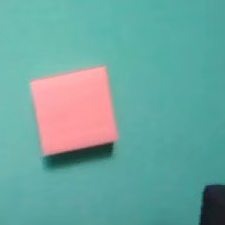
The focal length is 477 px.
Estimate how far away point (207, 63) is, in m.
0.21
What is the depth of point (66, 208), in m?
0.21
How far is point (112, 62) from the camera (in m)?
0.21
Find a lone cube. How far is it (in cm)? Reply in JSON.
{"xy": [72, 111], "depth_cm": 18.5}
